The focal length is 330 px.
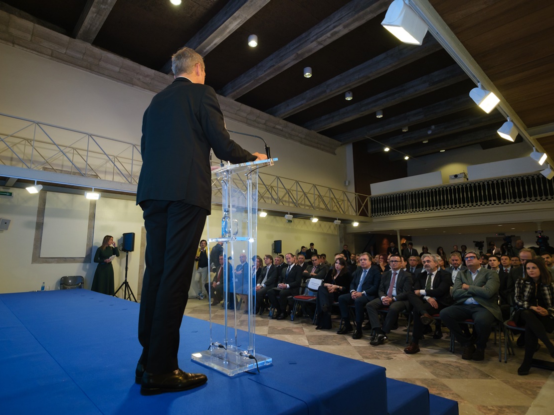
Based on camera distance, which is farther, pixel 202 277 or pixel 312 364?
pixel 202 277

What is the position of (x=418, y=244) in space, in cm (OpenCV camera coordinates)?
(629, 164, 1499)

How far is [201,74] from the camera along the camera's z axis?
4.93 feet

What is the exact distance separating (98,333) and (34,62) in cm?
679

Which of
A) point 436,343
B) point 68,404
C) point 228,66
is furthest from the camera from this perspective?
point 228,66

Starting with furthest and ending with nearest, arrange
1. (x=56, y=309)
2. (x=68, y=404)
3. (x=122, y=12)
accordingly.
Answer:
(x=122, y=12), (x=56, y=309), (x=68, y=404)

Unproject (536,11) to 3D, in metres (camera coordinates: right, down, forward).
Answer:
(1.75, -1.32, 2.30)

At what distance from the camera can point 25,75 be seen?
251 inches

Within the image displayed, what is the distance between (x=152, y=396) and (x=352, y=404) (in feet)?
2.44

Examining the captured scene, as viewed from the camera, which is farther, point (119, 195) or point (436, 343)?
point (119, 195)

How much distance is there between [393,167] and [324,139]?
4507 mm

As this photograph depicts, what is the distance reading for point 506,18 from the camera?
2345mm

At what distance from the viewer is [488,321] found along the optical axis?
3.48m

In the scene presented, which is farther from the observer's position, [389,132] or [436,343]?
[389,132]

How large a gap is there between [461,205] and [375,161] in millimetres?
4366

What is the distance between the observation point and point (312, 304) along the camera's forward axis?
19.0 feet

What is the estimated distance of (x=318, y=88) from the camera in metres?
9.16

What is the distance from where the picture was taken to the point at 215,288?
1892 millimetres

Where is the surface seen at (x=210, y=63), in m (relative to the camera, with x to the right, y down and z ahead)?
(-1.63, -3.51, 8.04)

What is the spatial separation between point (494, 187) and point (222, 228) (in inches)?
432

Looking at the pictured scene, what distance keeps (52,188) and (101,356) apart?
616cm

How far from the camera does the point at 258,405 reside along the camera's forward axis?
111 centimetres

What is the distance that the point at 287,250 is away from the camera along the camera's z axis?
10.5m
